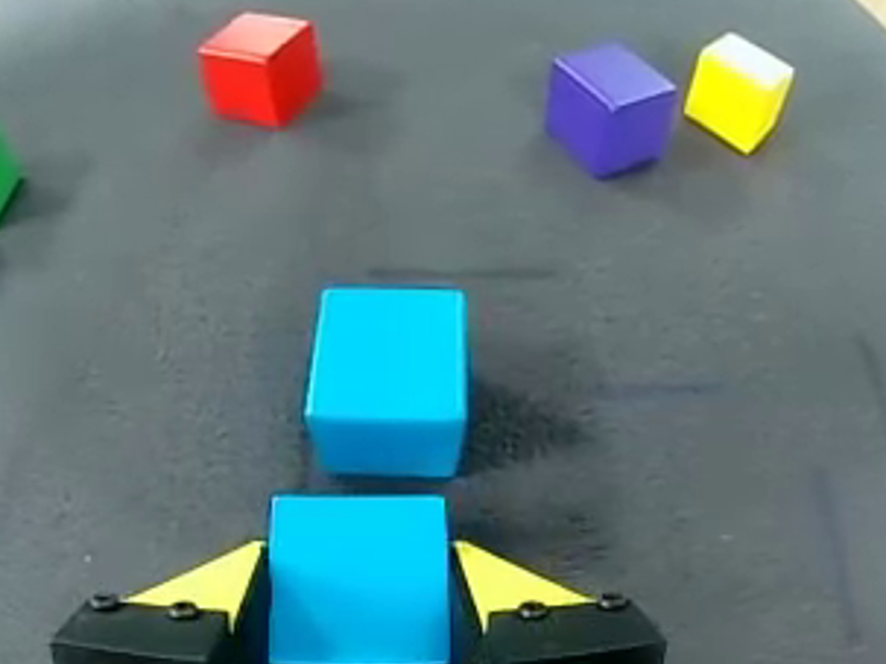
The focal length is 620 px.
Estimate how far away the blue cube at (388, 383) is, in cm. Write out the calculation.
Real span ≈ 3.0 cm
Opposite edges: (308, 383), (466, 383)
Span in the image = 466 - 308 = 158 px
Distance from the camera = focal length · real span / span in the image = 620 · 3.0 / 158 = 11.8 cm
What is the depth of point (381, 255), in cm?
17.3
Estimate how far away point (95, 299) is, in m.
0.169
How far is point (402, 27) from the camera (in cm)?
25.0
